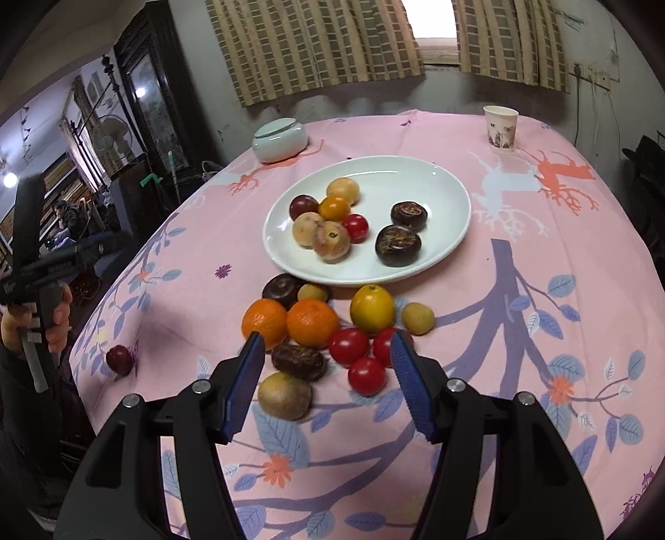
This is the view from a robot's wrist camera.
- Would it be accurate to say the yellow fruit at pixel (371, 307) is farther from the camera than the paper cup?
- No
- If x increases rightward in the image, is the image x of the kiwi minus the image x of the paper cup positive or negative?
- Negative
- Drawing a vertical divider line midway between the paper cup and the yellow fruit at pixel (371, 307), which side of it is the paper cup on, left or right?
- Right
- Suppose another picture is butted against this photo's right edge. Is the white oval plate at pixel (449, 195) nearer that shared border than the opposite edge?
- Yes
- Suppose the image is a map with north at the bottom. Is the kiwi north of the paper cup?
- Yes
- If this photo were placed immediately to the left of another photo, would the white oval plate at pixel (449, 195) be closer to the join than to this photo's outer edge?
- Yes
